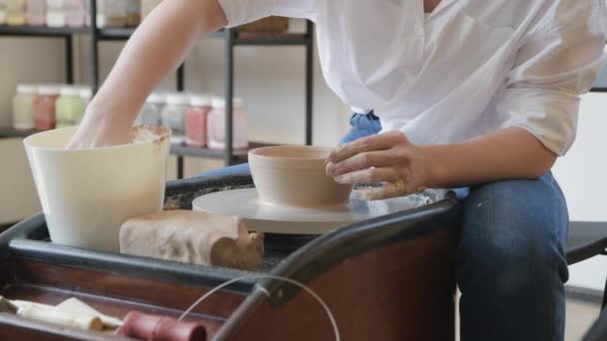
### So how long's the clay pot? I need it in feet.
0.4

### What is the depth value of the pottery tool at (300,214)? I need it in feet.
4.8

### How big is the pottery tool at (300,214) along its longest side? I need it in feet.
1.0

### If I'm looking through this camera, how far away is the clay pot? I need it in feet.
4.9

